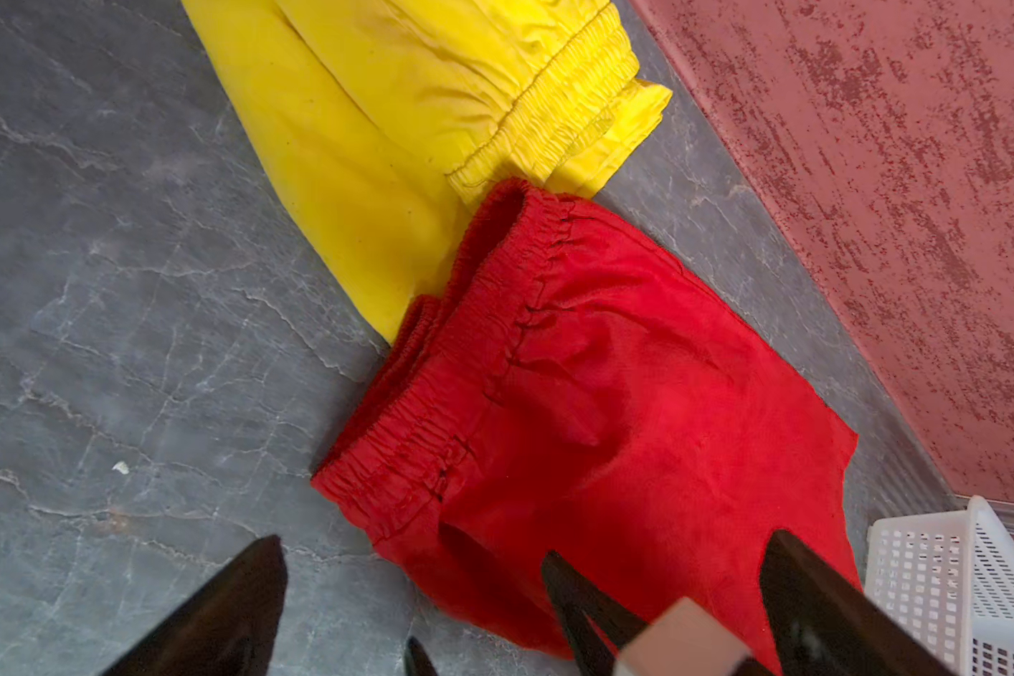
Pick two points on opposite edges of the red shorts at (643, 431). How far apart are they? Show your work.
True size ≈ 28.4 cm
Endpoints: (502, 635), (728, 309)
Size in the image = √((728 − 502)² + (635 − 309)²) = 397 px
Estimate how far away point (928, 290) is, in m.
0.552
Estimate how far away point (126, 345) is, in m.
0.210
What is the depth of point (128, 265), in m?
0.214
